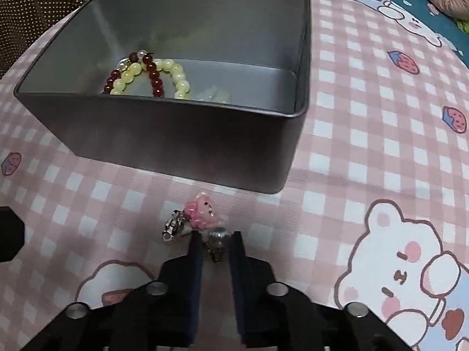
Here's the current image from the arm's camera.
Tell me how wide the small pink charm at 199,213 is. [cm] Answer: 1.3
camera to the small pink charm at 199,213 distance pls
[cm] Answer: 13.4
